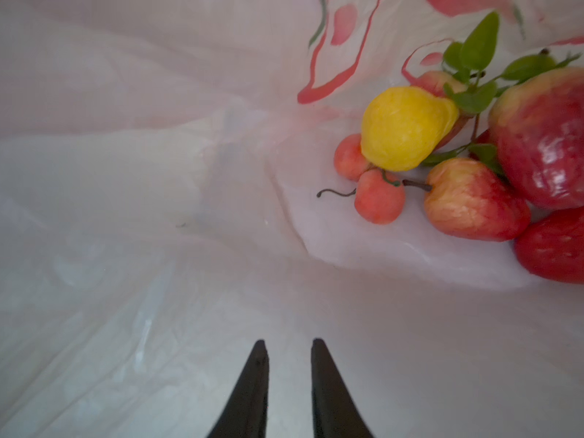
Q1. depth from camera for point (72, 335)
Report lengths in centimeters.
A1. ~23.5 cm

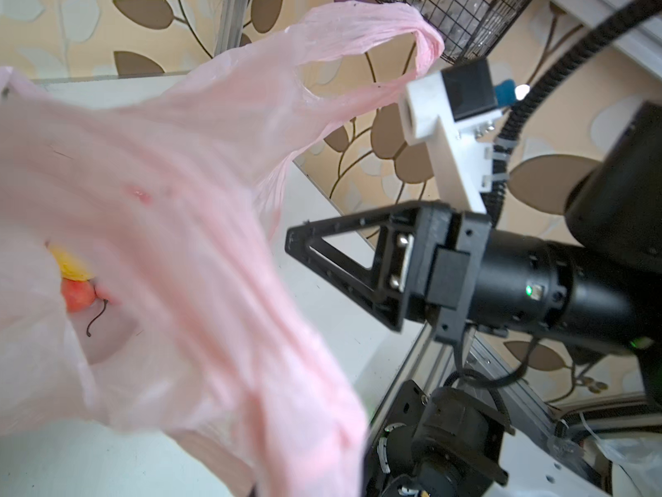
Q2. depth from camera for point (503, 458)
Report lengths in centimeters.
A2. ~25.9 cm

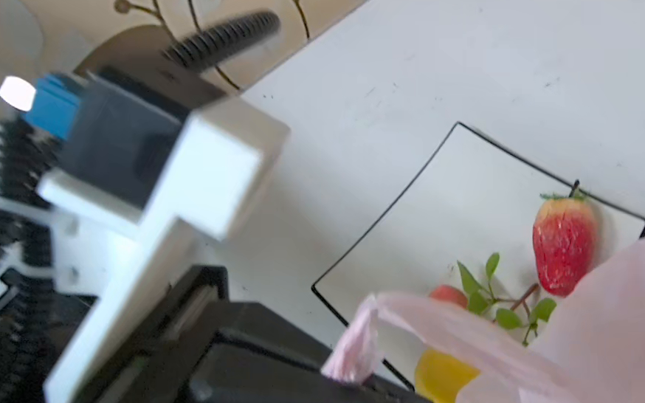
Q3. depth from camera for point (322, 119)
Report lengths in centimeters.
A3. ~61.7 cm

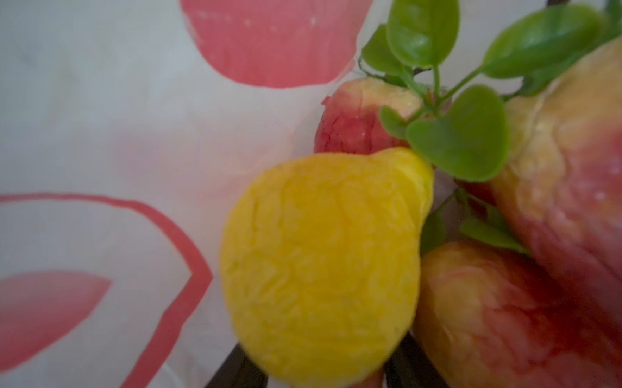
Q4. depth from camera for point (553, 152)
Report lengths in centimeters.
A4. ~5.9 cm

